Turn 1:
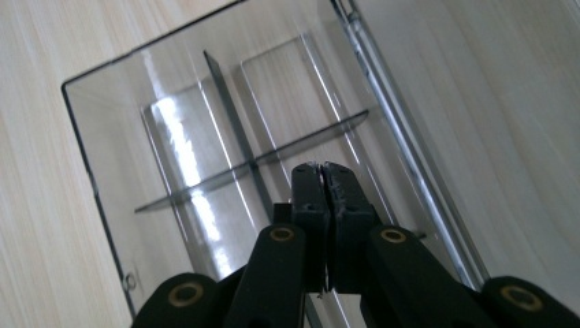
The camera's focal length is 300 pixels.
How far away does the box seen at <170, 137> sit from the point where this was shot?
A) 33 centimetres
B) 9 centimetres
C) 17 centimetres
C)

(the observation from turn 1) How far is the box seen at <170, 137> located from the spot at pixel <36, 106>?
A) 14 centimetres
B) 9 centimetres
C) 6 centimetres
B)

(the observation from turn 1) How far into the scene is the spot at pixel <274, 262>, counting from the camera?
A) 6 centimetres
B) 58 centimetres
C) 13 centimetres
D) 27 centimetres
A)

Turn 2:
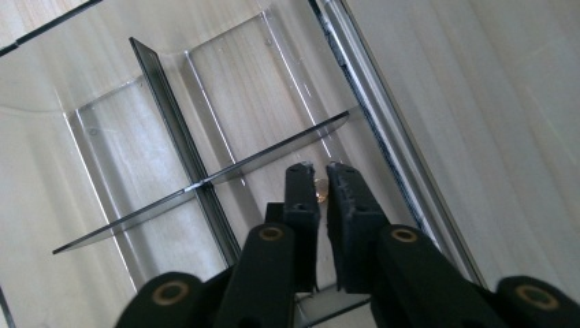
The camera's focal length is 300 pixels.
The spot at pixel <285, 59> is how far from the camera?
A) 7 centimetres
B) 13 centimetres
B)

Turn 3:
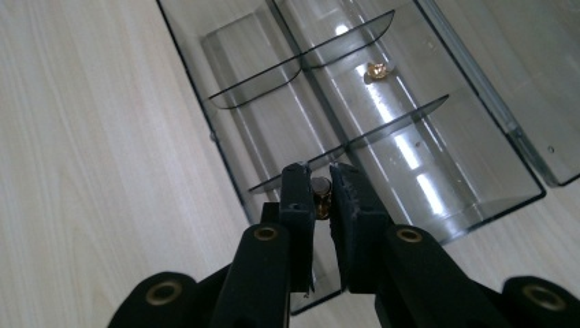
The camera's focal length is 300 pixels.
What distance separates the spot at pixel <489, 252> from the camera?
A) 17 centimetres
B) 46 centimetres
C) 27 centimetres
A)

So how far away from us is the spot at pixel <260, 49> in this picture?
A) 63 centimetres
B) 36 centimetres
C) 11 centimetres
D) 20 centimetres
D)

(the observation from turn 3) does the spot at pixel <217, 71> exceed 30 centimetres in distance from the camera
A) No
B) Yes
A)

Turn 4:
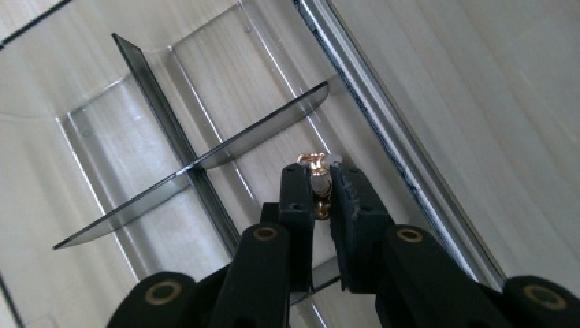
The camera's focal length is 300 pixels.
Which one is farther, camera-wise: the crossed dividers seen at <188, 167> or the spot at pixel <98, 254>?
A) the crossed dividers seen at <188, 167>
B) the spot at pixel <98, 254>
B)

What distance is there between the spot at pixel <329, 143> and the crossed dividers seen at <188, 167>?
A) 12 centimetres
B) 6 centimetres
B)

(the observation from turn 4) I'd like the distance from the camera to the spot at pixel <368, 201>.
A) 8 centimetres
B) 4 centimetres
A)

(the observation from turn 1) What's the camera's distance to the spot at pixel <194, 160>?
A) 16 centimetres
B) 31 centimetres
A)

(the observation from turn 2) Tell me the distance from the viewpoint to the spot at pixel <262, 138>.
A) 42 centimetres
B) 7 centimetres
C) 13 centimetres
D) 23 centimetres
C)

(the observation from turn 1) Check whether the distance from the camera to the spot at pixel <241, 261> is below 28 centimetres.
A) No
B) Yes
B)

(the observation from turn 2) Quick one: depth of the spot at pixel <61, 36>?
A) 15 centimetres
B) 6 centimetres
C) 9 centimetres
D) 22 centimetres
C)

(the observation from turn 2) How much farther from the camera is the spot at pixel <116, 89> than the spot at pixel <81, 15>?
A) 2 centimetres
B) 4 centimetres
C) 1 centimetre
B)

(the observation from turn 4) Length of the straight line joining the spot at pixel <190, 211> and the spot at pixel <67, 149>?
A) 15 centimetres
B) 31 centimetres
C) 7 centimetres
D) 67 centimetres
C)

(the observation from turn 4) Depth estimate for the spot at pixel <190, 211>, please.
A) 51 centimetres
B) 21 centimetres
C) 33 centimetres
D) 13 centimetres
D)

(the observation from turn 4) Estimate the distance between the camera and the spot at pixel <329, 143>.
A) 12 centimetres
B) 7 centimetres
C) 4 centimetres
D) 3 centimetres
A)

